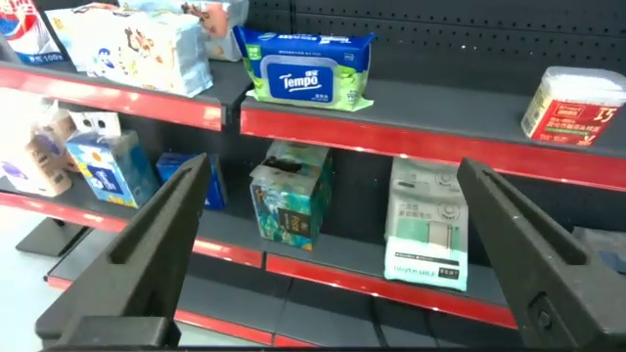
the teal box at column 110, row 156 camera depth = 27.9 inches
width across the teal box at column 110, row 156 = 6.0 inches
